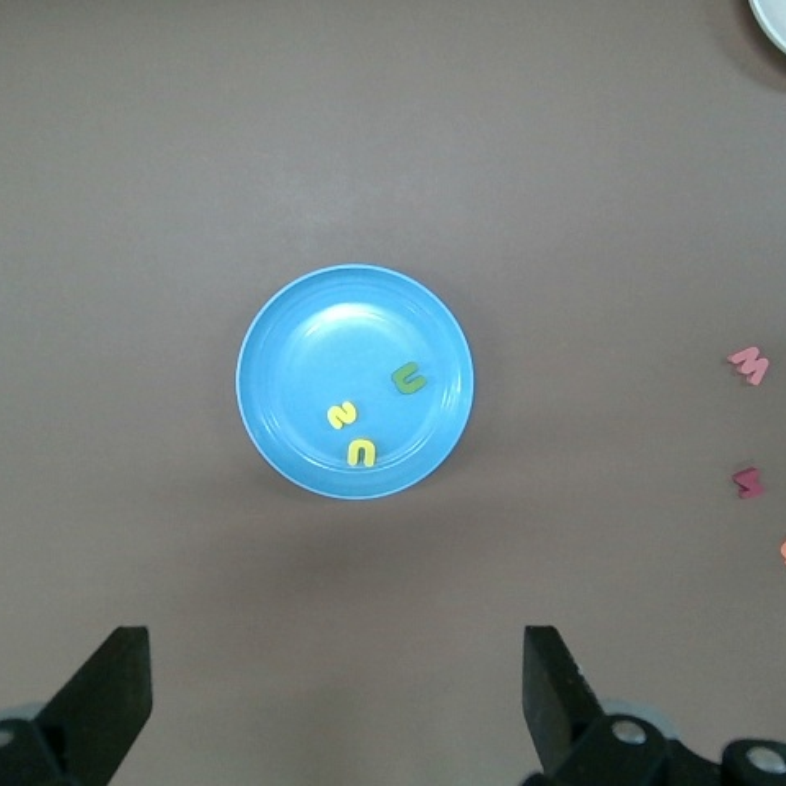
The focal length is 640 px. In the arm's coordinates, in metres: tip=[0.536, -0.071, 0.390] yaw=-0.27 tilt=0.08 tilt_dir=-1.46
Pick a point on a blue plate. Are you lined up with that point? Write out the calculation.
Blue plate: pixel (357, 375)
Where the gripper would land: (352, 398)
Offset right in the image ~ 0.005 m
Offset up in the image ~ 0.020 m
Image right, in the arm's axes = (cos(yaw), sin(yaw)) = (cos(-0.27), sin(-0.27)) = (0.964, -0.267)
Image up, in the arm's axes = (-sin(yaw), cos(yaw)) = (0.267, 0.964)
Move = offset right * image right + offset up * image up = 0.005 * (0.964, -0.267) + 0.020 * (0.267, 0.964) = (0.010, 0.018) m
Target = tip + move = (0.536, -0.071) + (0.010, 0.018) = (0.546, -0.053) m
Length of the move = sqrt(0.010**2 + 0.018**2) = 0.021 m
Lined up (within 0.02 m)? 0.021 >= 0.02, so no
